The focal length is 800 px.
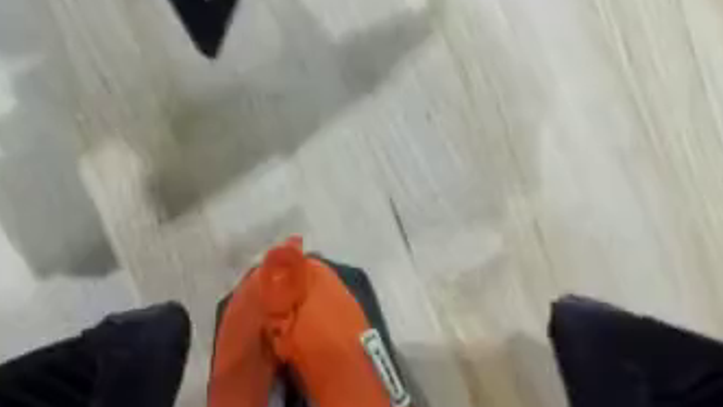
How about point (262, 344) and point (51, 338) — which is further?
point (51, 338)

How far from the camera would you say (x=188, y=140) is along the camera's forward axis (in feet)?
1.354

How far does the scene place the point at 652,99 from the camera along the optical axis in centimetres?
41.9

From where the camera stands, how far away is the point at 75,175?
40.9 centimetres

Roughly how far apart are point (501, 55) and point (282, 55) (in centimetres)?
11.4

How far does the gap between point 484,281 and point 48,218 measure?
8.82 inches

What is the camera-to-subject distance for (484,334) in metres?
0.402

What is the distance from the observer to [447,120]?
0.416 meters

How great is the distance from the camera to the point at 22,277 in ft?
1.319

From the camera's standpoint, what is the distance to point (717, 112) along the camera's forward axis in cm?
41.9

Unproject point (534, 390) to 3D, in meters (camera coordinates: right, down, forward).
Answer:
(0.088, 0.095, 0.399)

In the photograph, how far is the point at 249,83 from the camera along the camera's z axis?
0.417m

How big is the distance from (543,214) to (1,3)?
0.300 meters

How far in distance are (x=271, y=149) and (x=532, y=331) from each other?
0.535 feet

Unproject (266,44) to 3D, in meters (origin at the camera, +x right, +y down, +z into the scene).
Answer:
(-0.049, -0.082, 0.420)

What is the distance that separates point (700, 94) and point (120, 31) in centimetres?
30.2

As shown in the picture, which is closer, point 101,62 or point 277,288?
point 277,288

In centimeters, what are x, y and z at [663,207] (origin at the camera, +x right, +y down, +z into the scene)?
(15.6, 0.3, 41.2)

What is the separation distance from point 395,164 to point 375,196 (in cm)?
2.0

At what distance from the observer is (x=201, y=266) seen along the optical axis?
40.4cm
